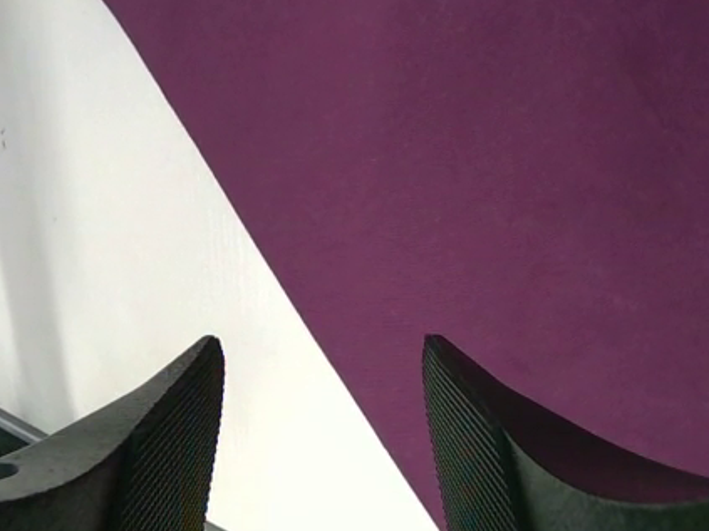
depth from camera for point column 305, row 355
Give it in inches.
approx. 13.1 in

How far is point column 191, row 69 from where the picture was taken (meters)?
approx. 0.308 m

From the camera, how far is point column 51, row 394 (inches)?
approx. 19.3 in

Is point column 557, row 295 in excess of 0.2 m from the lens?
yes

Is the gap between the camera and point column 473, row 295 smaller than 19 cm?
no

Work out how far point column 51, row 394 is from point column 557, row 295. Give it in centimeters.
approx. 40.0 cm

